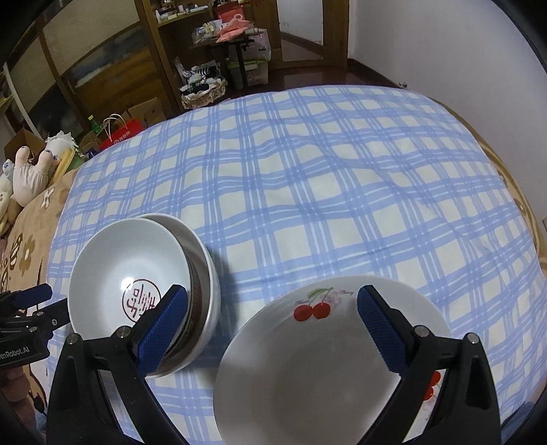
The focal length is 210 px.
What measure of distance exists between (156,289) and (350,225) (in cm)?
18.6

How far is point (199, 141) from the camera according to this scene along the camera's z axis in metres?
0.29

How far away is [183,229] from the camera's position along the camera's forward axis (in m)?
0.15

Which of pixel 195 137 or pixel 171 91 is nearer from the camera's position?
pixel 195 137

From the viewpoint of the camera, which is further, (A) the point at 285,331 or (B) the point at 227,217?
(B) the point at 227,217

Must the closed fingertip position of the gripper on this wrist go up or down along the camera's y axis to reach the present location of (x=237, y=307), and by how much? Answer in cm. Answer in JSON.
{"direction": "down", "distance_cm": 3.4}

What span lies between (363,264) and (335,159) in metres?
0.13

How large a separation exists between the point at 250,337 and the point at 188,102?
4.083ft

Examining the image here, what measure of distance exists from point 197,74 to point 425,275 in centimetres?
135.8

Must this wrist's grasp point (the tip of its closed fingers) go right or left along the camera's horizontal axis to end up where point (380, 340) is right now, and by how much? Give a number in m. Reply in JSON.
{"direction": "right", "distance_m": 0.048}

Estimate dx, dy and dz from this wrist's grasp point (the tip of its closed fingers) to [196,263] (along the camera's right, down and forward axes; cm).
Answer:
(-5.6, -1.0, 1.5)

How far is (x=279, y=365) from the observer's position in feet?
0.45

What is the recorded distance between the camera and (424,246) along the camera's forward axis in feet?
0.54

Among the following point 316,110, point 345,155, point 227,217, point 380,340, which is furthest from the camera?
point 316,110

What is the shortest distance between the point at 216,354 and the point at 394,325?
14.5 centimetres

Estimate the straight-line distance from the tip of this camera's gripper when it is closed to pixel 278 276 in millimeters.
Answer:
52

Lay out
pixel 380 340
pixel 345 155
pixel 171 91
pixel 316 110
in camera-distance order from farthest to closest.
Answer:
pixel 171 91 → pixel 316 110 → pixel 345 155 → pixel 380 340

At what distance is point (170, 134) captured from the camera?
12.57 inches

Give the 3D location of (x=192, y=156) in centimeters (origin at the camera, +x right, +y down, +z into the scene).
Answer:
(-11.4, -10.0, 27.4)

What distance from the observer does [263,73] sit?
1.22m

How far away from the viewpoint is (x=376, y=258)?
0.565 ft

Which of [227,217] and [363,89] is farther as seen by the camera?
[363,89]

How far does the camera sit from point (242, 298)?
6.91 inches

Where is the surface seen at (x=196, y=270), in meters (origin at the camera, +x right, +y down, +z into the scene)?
(-0.054, 0.031, 0.141)

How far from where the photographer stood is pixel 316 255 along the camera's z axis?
183 mm

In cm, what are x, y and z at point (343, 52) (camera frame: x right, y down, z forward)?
(66.8, -166.1, 141.2)

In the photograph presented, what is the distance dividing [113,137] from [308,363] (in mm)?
1075
